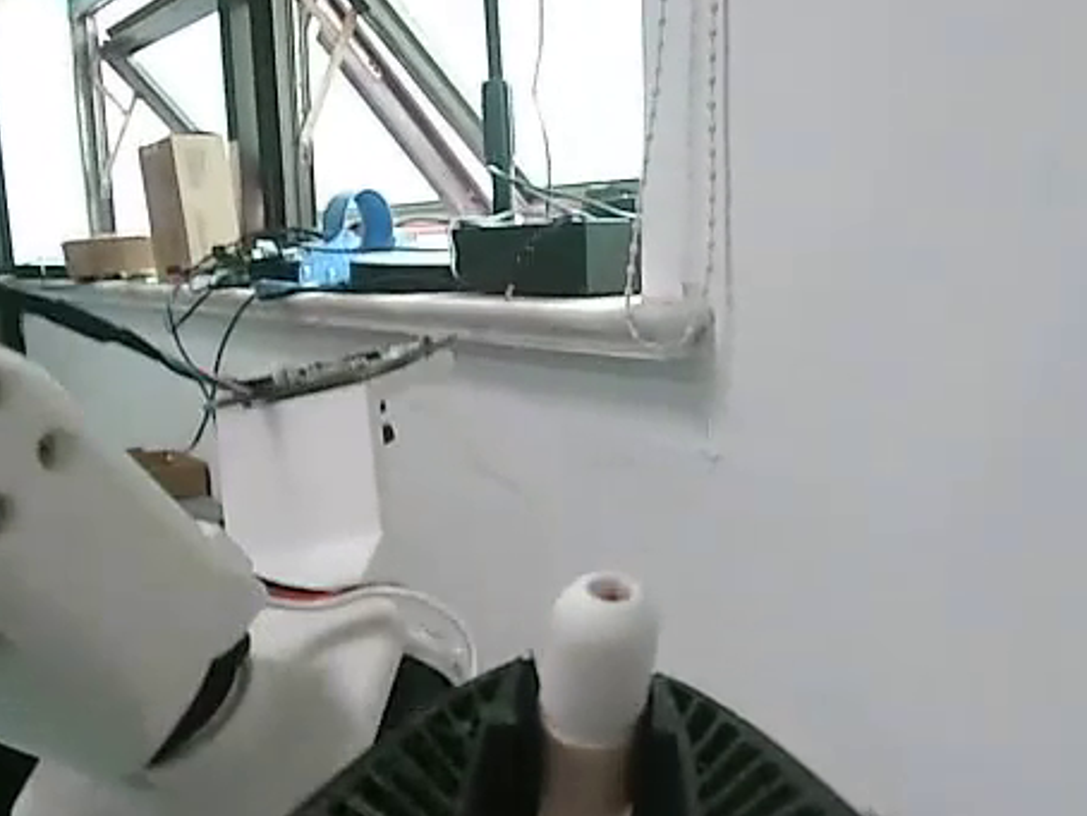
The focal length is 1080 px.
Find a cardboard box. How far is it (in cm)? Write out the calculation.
Location: (185, 195)
Opposite edges: (146, 208), (239, 196)
Size in the image = sqrt((239 - 146)**2 + (208 - 196)**2) = 94 px
Real size ~ 12.4 cm
Distance = focal length * real size / size in the image = 1080 * 12.4 / 94 = 142.5 cm
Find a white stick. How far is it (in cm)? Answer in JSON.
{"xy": [597, 632], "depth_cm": 11.5}
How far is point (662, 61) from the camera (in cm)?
62.7
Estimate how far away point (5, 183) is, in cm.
211.1
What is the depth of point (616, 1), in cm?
100.6
